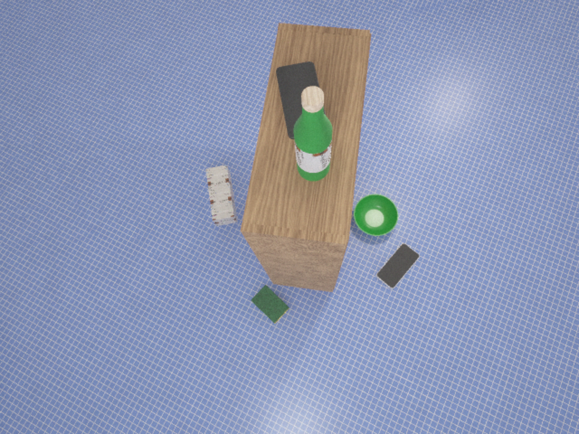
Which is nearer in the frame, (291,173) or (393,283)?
(291,173)

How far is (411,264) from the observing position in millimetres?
1363

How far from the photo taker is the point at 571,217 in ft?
4.550

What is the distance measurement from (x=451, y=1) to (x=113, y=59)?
4.301 feet

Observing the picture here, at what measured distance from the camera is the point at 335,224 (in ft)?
2.515

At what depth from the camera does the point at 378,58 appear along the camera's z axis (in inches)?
63.10

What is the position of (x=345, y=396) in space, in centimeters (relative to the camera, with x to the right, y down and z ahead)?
(16.2, 52.3, 126.9)

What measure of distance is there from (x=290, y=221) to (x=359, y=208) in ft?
2.228

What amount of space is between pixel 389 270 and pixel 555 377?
551 millimetres

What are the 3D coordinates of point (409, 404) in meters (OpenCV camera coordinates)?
(0.345, 0.540, 1.253)

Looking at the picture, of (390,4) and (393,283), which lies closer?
(393,283)

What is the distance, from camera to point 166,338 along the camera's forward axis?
53.03 inches

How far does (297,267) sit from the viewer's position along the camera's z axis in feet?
3.389

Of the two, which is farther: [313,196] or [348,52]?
[348,52]

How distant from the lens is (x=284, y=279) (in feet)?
4.120

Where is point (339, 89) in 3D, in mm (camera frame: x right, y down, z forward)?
(98, -247, 846)

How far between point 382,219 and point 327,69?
2.199 ft

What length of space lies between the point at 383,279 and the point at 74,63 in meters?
1.401

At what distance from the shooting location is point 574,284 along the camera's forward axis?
1326mm

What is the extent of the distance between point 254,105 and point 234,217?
0.446m

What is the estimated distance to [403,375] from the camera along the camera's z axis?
1277 millimetres

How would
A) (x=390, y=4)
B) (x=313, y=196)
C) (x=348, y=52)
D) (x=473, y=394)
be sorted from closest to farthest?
(x=313, y=196) < (x=348, y=52) < (x=473, y=394) < (x=390, y=4)

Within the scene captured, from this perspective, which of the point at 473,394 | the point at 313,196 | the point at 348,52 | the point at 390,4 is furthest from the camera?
the point at 390,4
